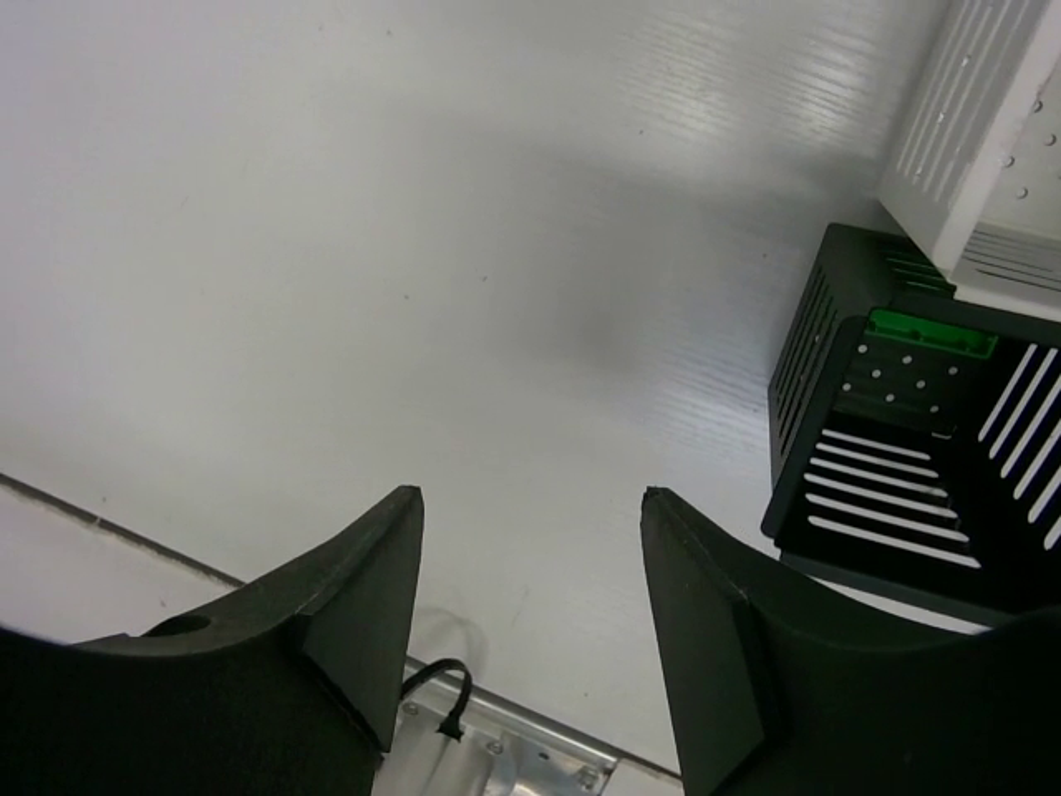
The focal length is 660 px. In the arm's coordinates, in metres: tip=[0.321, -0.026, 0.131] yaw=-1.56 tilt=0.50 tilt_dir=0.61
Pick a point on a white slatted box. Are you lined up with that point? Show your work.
White slatted box: at (970, 186)
Where the gripper would land: (635, 311)
Gap right in the picture ≈ 0.085 m
Gap up in the picture ≈ 0.066 m
Picture right, in the arm's axes = (cos(yaw), sin(yaw)) = (cos(-1.56), sin(-1.56)) = (0.011, -1.000)
Picture up, in the arm's axes = (-sin(yaw), cos(yaw)) = (1.000, 0.011)
Move = gap right × picture right + gap up × picture up = 0.085 × (0.011, -1.000) + 0.066 × (1.000, 0.011) = (0.067, -0.084) m
Target = tip + move = (0.321, -0.026) + (0.067, -0.084) = (0.388, -0.110) m
Distance to move = √(0.067² + (-0.084)²) = 0.107 m
Lined up (within 0.02 m)? 0.107 ≥ 0.02, so no
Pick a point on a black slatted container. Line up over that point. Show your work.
Black slatted container: at (915, 397)
Where the gripper would land: (635, 311)
Gap right in the picture ≈ 0.115 m
Gap up in the picture ≈ -0.025 m
Picture right, in the arm's axes = (cos(yaw), sin(yaw)) = (cos(-1.56), sin(-1.56)) = (0.011, -1.000)
Picture up, in the arm's axes = (-sin(yaw), cos(yaw)) = (1.000, 0.011)
Move = gap right × picture right + gap up × picture up = 0.115 × (0.011, -1.000) + (-0.025) × (1.000, 0.011) = (-0.024, -0.115) m
Target = tip + move = (0.321, -0.026) + (-0.024, -0.115) = (0.297, -0.141) m
Distance to move = √((-0.024)² + (-0.115)²) = 0.117 m
Lined up before the move (within 0.02 m)? 0.117 ≥ 0.02, so no
